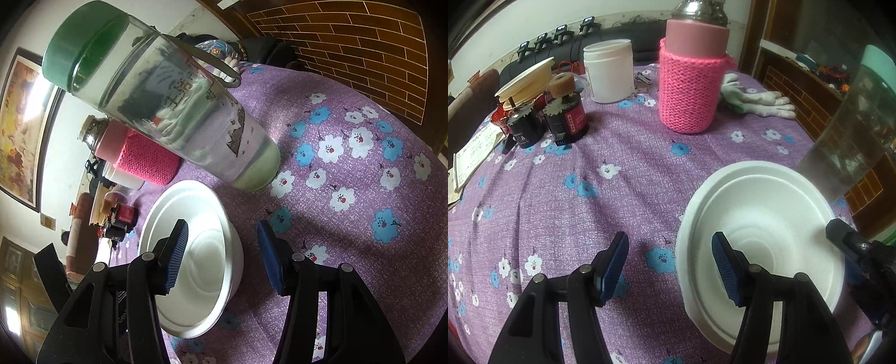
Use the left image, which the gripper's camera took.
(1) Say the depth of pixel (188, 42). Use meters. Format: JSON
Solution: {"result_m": 0.968}
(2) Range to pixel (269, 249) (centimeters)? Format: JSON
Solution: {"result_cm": 8.8}
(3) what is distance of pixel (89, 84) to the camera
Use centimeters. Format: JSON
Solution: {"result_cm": 6.1}
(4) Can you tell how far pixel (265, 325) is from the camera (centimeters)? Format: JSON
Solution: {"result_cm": 10.9}
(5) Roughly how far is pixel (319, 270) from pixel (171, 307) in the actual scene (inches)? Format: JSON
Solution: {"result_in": 6.3}
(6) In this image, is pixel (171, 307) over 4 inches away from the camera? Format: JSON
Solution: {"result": true}
